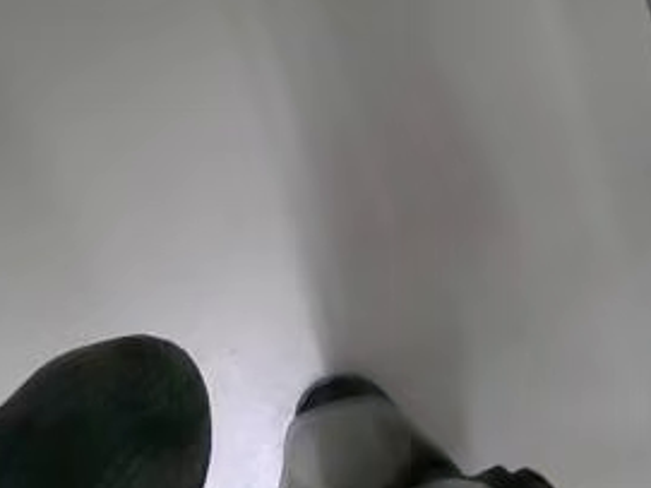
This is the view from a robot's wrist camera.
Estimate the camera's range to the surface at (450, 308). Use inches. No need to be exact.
Estimated at 25 in.
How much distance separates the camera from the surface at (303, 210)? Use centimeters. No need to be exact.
63 cm or so.
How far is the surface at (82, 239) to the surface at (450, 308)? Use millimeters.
About 237 mm.
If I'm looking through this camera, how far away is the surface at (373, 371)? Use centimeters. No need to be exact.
62 cm or so.
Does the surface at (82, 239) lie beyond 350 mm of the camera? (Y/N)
Y
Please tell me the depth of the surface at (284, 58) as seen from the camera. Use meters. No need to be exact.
Its depth is about 0.63 m.
